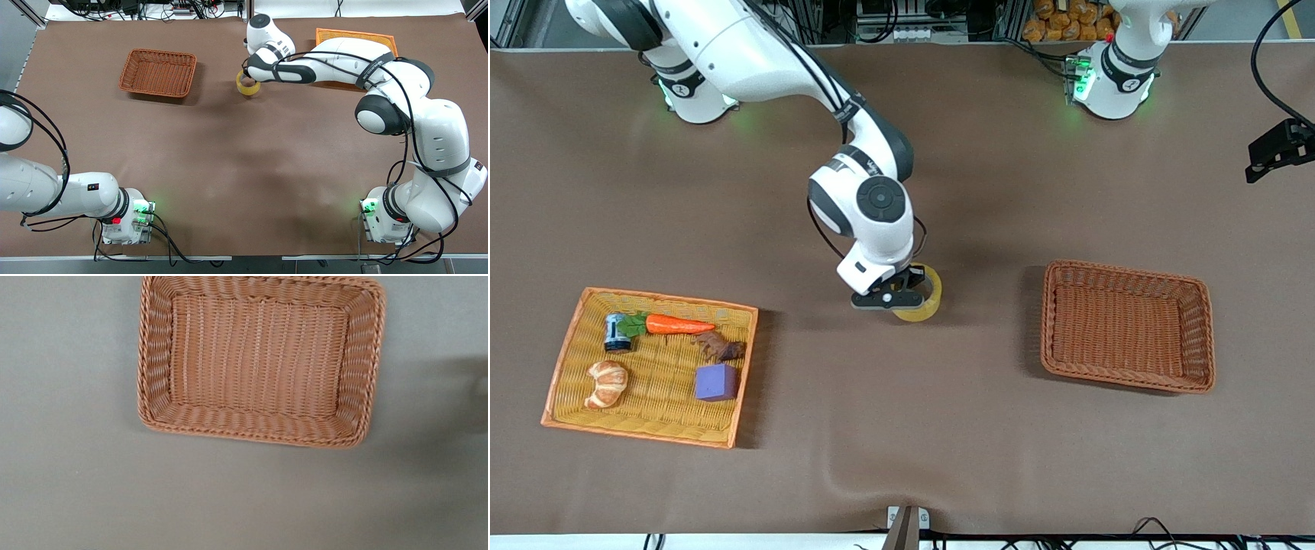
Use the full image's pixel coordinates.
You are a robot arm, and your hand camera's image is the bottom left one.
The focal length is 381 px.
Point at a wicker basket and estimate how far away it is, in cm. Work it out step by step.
Pixel: (261, 349)
Opposite edges: (138, 341), (377, 366)
Size in the image = √((377 - 138)² + (366 - 341)²) = 240 px
Physical size ≈ 34.7 cm
Depth = focal length · physical size / size in the image = 381 · 34.7 / 240 = 55.1 cm
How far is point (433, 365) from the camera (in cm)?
60.8
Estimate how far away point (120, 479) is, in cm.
65.0
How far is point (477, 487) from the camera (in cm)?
64.6
